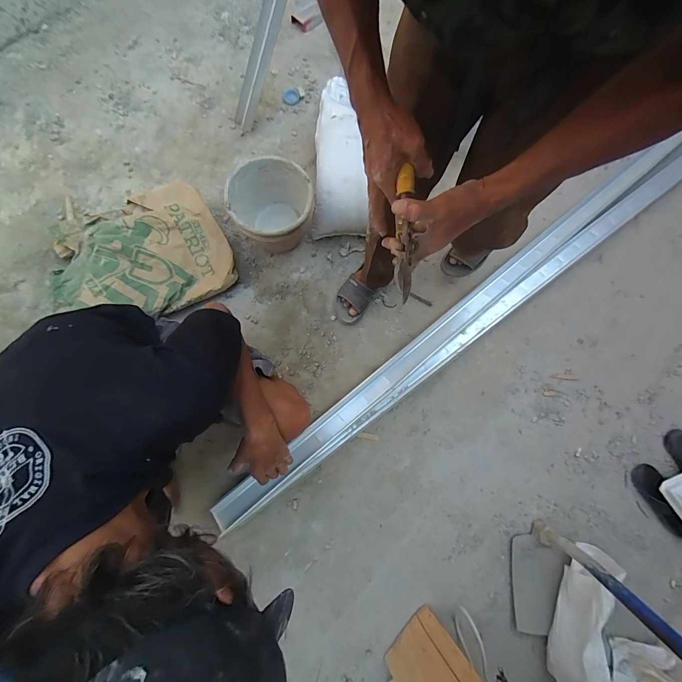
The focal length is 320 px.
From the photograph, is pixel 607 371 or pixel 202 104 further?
pixel 202 104

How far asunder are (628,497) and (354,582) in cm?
88.2

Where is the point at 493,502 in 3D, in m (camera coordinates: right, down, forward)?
(0.463, 0.492, 0.968)

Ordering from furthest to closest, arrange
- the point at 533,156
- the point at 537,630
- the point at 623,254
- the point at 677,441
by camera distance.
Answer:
the point at 623,254 > the point at 677,441 > the point at 537,630 > the point at 533,156

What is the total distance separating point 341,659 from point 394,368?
798mm

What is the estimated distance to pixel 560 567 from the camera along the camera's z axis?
0.90m

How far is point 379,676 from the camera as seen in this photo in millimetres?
852

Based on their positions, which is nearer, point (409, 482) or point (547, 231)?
point (409, 482)

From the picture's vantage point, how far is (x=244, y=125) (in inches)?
47.31

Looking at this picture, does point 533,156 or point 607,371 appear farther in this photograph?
point 607,371

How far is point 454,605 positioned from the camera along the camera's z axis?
2.947ft

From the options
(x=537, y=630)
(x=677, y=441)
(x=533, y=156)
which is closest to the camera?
(x=533, y=156)

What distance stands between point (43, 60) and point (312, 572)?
211.9 cm

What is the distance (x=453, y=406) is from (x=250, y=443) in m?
0.73

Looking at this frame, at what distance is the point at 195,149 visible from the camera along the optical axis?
119.7cm

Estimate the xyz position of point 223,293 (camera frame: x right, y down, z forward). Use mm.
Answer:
(-385, -158, 1048)

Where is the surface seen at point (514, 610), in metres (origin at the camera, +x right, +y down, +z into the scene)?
(0.488, 0.759, 0.897)

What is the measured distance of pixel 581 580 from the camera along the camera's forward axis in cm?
84.2

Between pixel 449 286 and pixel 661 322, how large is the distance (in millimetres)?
788

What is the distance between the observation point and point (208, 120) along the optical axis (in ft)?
4.04

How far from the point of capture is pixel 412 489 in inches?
38.03

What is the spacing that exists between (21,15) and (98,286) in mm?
1320

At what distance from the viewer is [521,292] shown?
1095mm
